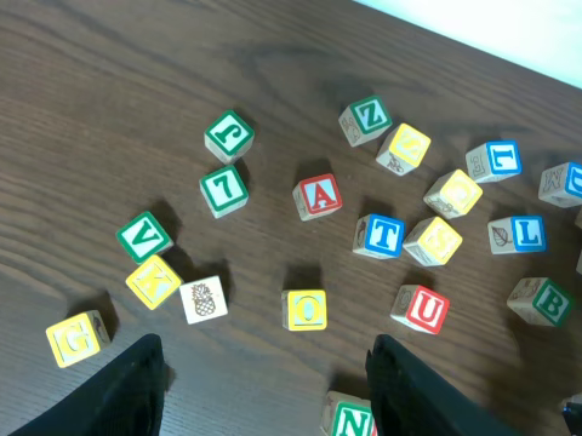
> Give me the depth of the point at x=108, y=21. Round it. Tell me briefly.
Relative to the camera, the point at x=108, y=21 sits at a depth of 34 centimeters.
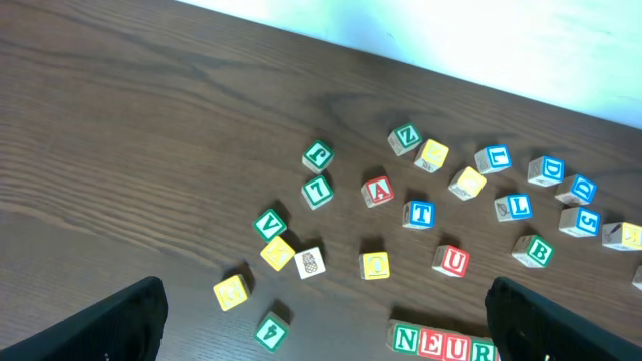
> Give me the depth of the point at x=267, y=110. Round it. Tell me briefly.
Relative to the camera, the point at x=267, y=110 sits at a depth of 46 centimeters.
